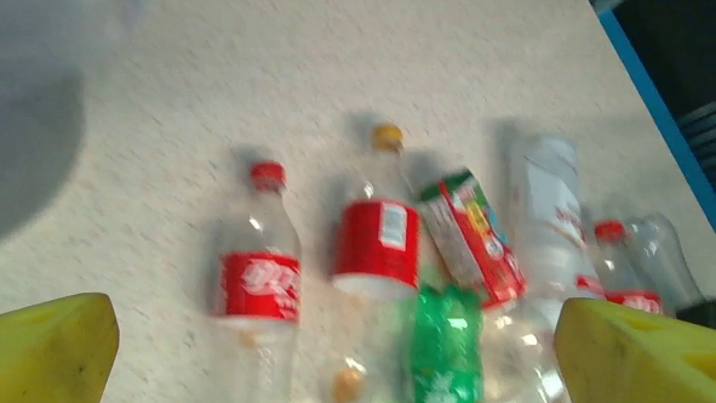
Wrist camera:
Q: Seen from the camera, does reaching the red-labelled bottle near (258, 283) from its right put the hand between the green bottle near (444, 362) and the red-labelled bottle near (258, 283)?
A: Yes
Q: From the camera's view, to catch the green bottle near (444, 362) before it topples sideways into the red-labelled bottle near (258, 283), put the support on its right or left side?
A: Left
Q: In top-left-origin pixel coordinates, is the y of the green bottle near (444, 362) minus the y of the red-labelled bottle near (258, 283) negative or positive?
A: Positive
